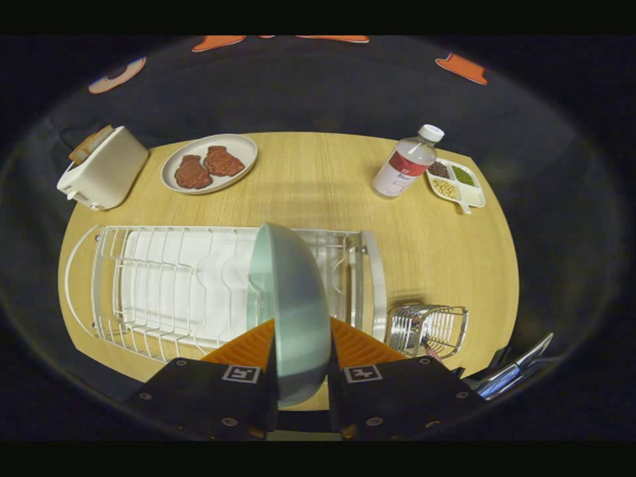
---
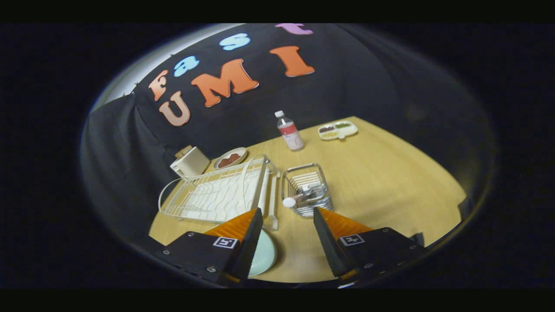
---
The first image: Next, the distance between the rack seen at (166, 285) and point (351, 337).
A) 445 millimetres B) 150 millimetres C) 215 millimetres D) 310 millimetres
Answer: D)
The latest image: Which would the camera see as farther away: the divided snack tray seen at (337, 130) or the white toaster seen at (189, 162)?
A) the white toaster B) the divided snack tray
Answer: A)
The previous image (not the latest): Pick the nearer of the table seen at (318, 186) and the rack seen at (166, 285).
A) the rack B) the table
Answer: A)
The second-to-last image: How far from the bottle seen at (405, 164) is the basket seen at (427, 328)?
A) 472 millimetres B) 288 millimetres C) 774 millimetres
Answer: B)
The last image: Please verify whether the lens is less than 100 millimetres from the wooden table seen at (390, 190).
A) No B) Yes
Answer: A)
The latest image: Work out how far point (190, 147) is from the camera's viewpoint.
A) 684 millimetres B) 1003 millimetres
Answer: A)
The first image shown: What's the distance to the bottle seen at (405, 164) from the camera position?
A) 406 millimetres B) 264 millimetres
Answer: B)
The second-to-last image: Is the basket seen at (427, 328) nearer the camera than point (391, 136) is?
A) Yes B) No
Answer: A)
